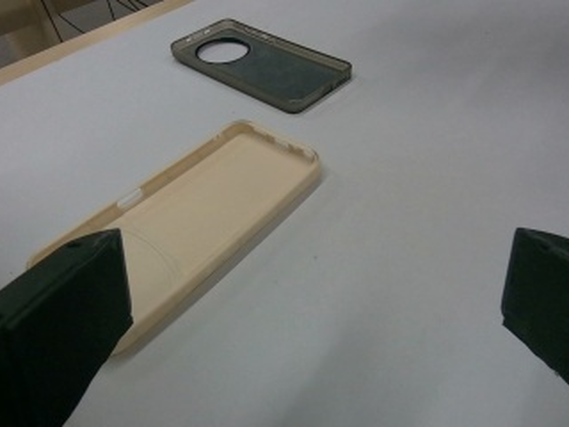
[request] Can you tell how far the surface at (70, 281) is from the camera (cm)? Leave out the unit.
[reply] 6.8
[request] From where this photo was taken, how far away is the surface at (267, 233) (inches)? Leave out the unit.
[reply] 8.6
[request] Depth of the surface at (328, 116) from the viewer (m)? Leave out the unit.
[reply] 0.296
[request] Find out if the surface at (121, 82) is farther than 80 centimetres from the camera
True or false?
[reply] false
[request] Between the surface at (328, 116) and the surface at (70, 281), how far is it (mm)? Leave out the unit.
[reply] 254
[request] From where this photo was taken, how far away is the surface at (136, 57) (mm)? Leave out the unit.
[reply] 388
